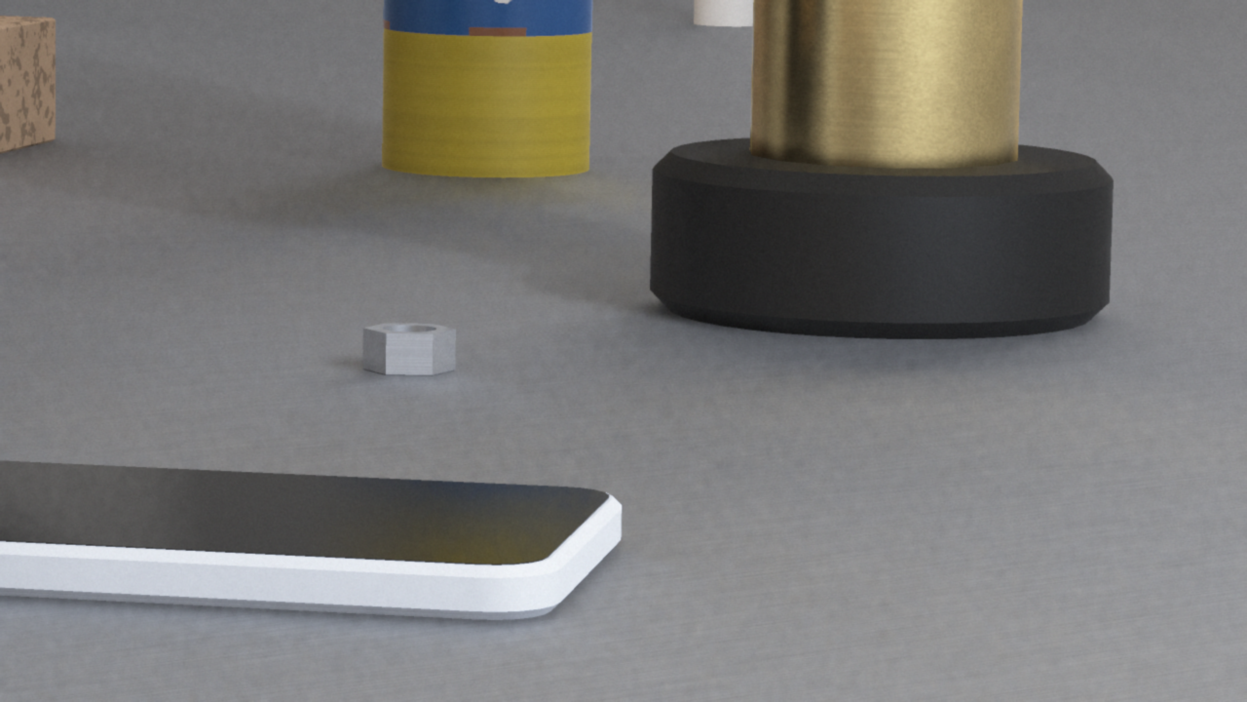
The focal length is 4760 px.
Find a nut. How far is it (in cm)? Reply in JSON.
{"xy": [409, 349], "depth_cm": 94.4}
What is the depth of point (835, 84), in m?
1.029
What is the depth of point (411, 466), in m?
0.833
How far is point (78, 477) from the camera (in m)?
0.763
